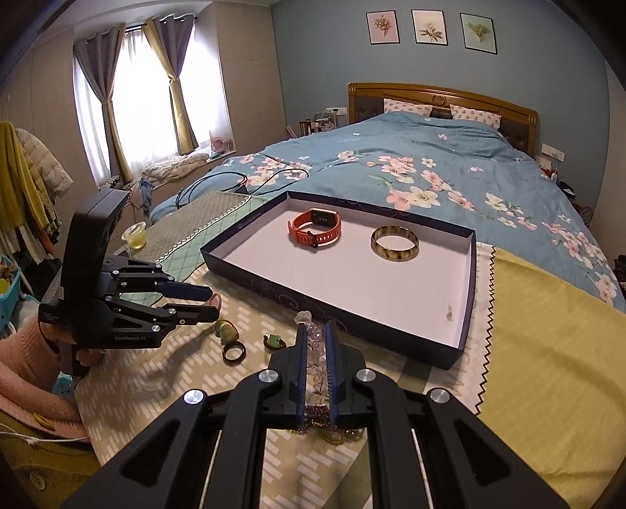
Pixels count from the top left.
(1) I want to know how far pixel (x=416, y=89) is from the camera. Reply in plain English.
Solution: Somewhere near 1.529 meters.
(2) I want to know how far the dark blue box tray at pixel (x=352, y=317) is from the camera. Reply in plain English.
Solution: Somewhere near 0.186 meters.
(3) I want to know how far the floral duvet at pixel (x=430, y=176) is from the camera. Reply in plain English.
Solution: Somewhere near 0.688 meters.
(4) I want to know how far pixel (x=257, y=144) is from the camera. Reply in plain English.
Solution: Somewhere near 2.440 meters.
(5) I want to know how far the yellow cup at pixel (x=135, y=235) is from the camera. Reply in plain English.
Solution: Somewhere near 0.357 meters.
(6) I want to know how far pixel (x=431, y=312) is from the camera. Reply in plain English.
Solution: Somewhere near 0.210 meters.
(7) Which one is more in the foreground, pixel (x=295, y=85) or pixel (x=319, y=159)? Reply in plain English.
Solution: Pixel (x=319, y=159), it seems.
